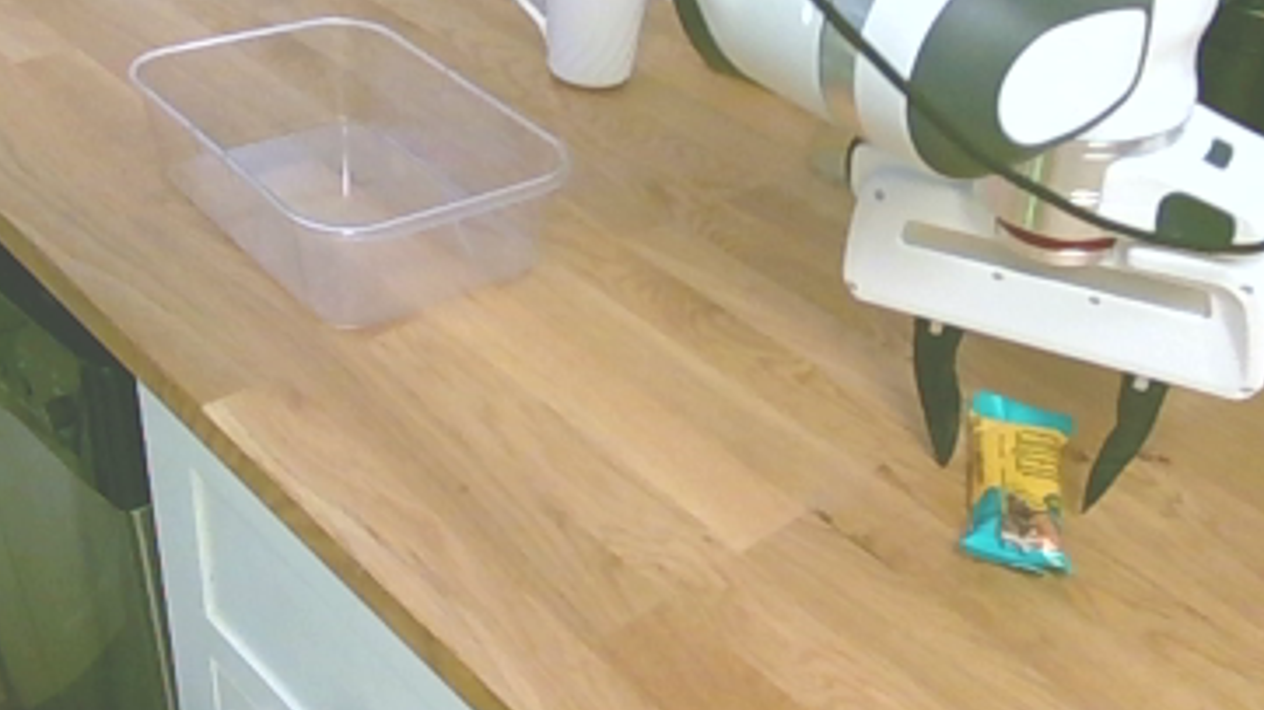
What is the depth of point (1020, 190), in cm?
56.6
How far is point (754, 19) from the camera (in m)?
0.519
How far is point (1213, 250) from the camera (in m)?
0.545
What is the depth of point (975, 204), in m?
0.610
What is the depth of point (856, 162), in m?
0.649
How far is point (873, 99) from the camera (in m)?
0.479
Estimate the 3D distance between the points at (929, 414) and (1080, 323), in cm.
10.8
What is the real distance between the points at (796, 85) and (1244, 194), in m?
0.188
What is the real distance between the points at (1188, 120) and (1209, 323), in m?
0.090
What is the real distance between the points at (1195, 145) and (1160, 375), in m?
0.111
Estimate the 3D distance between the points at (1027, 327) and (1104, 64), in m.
0.179
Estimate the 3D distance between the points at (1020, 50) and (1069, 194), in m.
0.121
